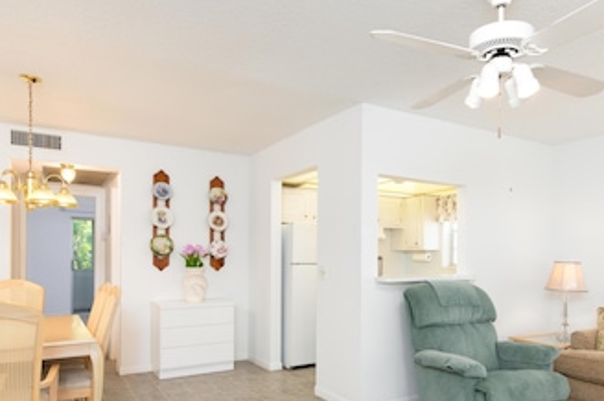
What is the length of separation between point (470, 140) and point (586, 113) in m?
0.95

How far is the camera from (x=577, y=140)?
474cm

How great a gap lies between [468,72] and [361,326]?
1.93 m

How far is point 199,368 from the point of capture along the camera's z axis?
493 cm

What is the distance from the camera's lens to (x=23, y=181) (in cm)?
560

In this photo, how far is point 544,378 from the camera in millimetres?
2926

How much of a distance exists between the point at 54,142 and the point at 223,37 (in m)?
2.82

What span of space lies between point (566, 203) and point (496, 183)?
92 cm

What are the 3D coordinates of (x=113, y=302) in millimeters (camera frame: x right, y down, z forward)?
(-1254, 712, 3394)

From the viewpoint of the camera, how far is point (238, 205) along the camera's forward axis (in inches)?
226

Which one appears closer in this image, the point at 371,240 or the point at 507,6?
the point at 507,6

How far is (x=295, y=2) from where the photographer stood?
242cm

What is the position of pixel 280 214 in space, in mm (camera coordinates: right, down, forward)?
(-200, 180, 5357)

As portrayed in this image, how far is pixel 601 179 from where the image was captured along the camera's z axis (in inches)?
176

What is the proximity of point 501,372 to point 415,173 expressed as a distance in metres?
1.72

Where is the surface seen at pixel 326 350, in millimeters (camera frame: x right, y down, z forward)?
(225, 1297, 4063)

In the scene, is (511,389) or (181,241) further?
(181,241)

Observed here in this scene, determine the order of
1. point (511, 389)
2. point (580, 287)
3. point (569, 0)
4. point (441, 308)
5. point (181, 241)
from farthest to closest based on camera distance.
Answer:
point (181, 241) → point (580, 287) → point (441, 308) → point (511, 389) → point (569, 0)

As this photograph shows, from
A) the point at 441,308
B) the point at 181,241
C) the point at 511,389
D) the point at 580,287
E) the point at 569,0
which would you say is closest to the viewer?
the point at 569,0

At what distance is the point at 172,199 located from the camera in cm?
539

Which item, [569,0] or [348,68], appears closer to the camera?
[569,0]

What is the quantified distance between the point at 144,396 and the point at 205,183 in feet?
7.68

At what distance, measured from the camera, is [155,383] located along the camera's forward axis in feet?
15.2
